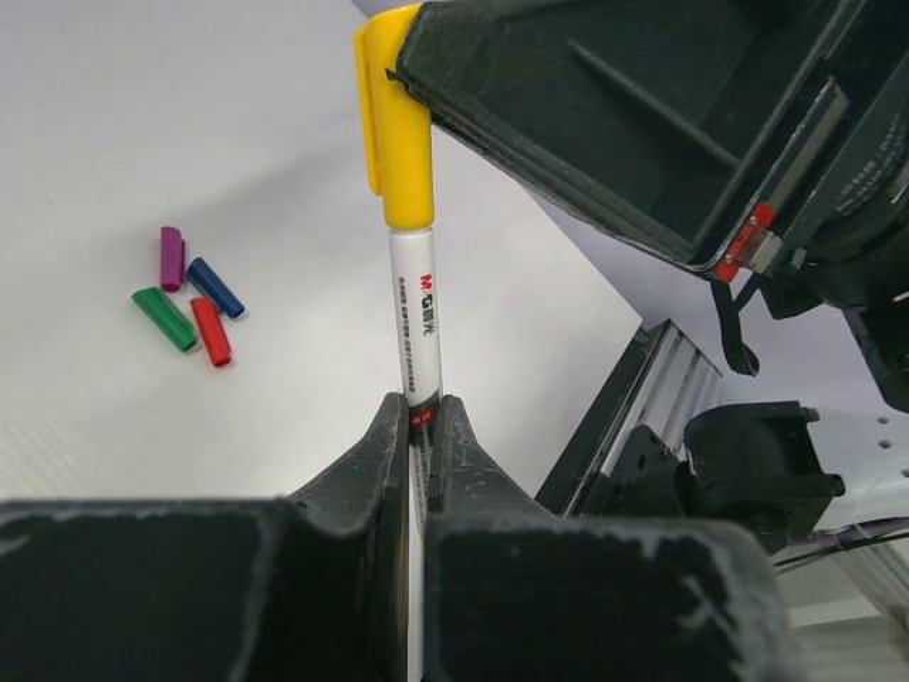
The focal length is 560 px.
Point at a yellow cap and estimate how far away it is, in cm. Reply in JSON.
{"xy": [395, 120], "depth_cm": 10.9}
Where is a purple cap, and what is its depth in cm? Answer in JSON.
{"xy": [172, 240], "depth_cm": 32.8}
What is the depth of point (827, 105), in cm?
12.2
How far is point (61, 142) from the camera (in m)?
0.329
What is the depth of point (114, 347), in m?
0.287
